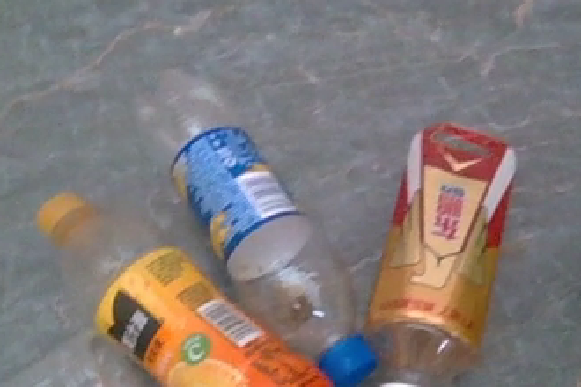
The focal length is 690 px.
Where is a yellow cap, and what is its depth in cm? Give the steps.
Location: (57, 211)
Edge pixels: (44, 231), (79, 197)
Apparent size = √((79 - 44)² + (231 - 197)²) = 49 px
Physical size ≈ 2.8 cm
Distance from the camera = focal length · physical size / apparent size = 690 · 2.8 / 49 = 39.4 cm
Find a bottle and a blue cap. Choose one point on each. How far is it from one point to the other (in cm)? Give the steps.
Bottle: pixel (293, 284), depth ≈ 38.3 cm
Blue cap: pixel (347, 361), depth ≈ 36.6 cm
Offset across the image ≈ 5.0 cm
Depth offset = 38.3 - 36.6 = 1.7 cm
Straight-line distance = √(offset across the image² + depth offset²) = √(5.0² + 1.7²) = 5.3 cm
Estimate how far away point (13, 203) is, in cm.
45.9
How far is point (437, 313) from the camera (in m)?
0.362
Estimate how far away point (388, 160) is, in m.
0.490
